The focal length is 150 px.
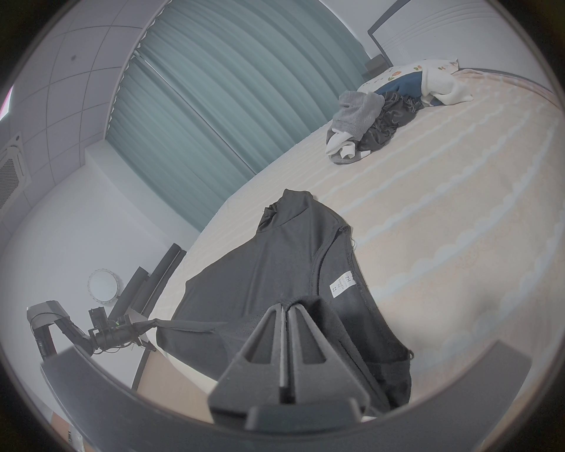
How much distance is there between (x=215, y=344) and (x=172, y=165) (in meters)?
2.35

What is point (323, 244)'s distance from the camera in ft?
0.73

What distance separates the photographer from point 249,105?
1289mm

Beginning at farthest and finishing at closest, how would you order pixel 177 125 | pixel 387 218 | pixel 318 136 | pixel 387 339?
pixel 177 125, pixel 318 136, pixel 387 218, pixel 387 339

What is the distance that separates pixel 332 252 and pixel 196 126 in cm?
202.2

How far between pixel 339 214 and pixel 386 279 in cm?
13.9

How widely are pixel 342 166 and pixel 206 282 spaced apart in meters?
0.51

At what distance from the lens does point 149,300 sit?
4.978ft

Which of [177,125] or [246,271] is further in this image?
[177,125]

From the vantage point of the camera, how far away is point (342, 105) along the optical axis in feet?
1.10

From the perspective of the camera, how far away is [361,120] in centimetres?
27.2

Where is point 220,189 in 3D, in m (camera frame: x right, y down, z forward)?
(-0.840, -0.496, 1.975)

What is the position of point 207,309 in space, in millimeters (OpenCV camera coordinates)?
(-177, 197, 314)

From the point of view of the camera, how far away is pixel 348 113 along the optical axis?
292mm

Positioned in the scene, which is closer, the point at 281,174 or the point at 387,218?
the point at 387,218

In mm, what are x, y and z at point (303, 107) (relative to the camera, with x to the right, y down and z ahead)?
(205, -1155, 1255)

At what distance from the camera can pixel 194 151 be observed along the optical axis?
5.388 ft

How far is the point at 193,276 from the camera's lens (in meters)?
0.59

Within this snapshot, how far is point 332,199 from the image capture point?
0.977 feet

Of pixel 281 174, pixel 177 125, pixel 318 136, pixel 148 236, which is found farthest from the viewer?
pixel 148 236

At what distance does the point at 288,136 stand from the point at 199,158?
1.16 m

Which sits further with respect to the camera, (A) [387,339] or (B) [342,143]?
(B) [342,143]

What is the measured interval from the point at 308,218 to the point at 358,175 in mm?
140
